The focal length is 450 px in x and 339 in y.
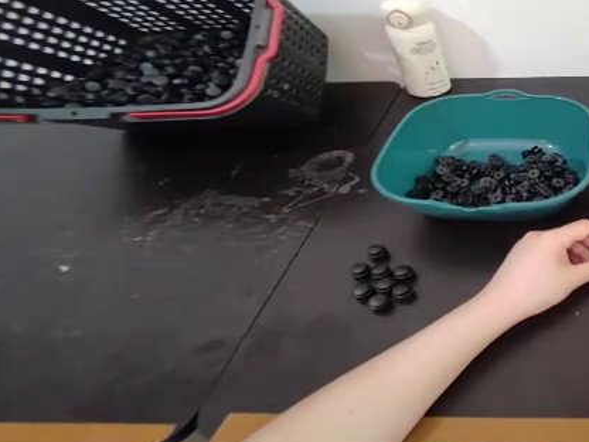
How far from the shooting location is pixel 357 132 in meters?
0.664

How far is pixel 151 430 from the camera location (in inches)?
17.99

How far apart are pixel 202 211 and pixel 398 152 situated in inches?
9.72

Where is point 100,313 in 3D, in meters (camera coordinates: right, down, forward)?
(-0.146, 0.097, 0.574)

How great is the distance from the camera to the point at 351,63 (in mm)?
696

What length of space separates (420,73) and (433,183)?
25.9 centimetres

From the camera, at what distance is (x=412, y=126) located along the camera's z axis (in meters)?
0.509

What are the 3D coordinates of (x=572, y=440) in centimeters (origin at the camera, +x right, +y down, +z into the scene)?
(17.3, 20.2, 30.8)

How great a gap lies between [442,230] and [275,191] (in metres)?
0.209

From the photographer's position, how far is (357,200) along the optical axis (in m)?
0.555

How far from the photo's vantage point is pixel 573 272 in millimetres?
331

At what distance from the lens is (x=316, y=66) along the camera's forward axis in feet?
2.156

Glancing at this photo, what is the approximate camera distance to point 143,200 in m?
0.693

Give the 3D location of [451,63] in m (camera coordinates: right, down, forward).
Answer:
(0.195, -0.309, 0.650)

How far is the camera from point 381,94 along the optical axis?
702 millimetres
